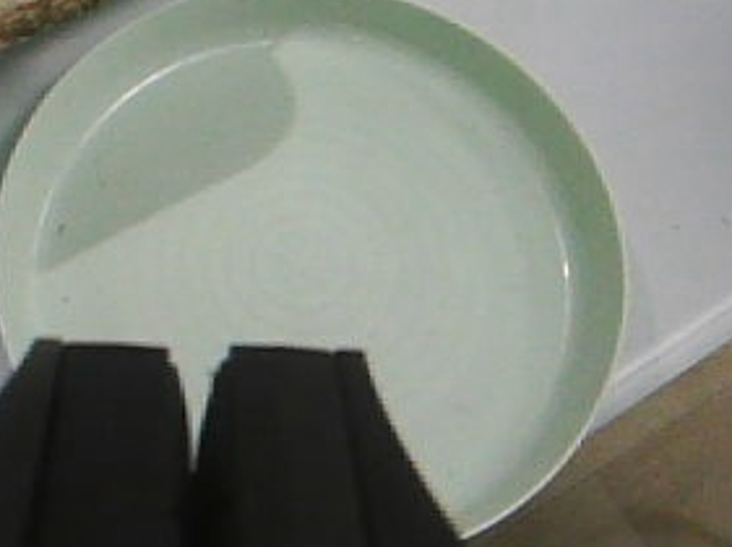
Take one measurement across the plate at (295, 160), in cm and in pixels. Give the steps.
True span ~ 18.3 cm
Opposite edges: (33, 112), (619, 338)
Span in pixels = sqrt((619 - 33)**2 + (338 - 112)**2) = 628 px
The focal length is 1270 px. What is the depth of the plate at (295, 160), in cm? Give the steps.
Depth = focal length * true span / span in pixels = 1270 * 18.3 / 628 = 37.0 cm
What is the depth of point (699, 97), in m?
0.421
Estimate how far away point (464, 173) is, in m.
0.401
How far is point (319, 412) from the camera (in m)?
0.103
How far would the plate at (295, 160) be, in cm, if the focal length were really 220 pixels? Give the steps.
Depth = focal length * true span / span in pixels = 220 * 18.3 / 628 = 6.4 cm
